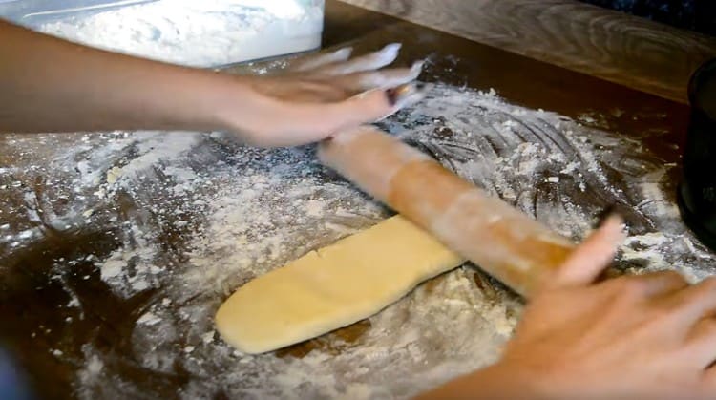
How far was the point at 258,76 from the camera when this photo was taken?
1.11 m

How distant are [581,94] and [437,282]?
1.81 ft

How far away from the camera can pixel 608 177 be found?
3.64 ft

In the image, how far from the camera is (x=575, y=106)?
4.21 feet

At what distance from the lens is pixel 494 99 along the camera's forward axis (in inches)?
51.1

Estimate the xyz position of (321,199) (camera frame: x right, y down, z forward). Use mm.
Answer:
(-51, -1, 1069)

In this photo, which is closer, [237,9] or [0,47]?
[0,47]

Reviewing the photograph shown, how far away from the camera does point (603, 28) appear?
58.5 inches

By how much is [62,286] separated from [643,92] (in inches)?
38.4

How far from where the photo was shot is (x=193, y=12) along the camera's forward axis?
1.39 meters

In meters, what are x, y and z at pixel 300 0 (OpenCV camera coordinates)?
(-0.11, -0.37, 1.44)

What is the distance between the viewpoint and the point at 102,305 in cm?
89

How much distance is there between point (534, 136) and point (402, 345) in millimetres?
493

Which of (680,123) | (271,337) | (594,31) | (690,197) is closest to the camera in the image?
(271,337)

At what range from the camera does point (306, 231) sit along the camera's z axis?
1.01 meters

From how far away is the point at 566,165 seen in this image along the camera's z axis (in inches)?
44.6

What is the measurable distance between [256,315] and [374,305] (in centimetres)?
13

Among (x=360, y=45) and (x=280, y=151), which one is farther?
(x=360, y=45)

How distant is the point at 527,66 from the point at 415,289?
646 mm

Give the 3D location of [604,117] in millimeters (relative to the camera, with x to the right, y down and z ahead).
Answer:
(397, -132, 1252)

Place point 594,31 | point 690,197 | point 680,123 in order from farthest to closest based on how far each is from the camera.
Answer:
1. point 594,31
2. point 680,123
3. point 690,197

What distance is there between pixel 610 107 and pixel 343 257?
0.60 metres

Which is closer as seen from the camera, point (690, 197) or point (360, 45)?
point (690, 197)
